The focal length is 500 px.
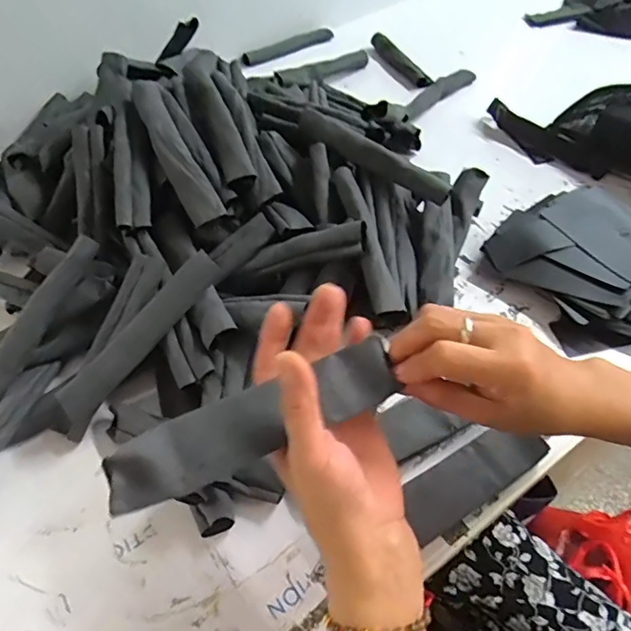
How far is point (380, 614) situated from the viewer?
275mm

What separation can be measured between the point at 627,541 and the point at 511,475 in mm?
600

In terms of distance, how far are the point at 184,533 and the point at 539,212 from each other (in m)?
0.501

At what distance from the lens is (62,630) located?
1.235 feet

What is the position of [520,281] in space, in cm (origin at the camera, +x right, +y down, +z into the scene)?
(22.2, -3.7, 54.1)

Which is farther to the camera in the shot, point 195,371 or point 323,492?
point 195,371

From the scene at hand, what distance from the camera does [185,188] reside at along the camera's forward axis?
0.521 metres

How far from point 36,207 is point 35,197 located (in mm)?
19

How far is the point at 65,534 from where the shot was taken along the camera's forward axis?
420mm

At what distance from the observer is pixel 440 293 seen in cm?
50.4

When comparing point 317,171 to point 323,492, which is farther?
point 317,171

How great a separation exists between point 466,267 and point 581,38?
72.1cm

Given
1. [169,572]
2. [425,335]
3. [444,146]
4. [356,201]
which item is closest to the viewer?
[425,335]

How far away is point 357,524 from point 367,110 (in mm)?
474

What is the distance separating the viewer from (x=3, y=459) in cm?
46.4

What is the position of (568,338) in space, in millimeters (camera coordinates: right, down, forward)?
(258, 24, 507)

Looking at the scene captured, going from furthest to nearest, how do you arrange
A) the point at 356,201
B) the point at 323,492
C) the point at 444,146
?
the point at 444,146, the point at 356,201, the point at 323,492

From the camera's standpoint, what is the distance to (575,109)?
2.356 ft

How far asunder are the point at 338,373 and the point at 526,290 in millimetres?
311

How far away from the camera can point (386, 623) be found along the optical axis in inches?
10.84

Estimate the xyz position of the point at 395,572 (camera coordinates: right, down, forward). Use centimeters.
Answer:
(4.5, 14.6, 28.3)

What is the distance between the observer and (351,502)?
10.94 inches

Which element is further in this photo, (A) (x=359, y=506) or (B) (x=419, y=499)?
(B) (x=419, y=499)
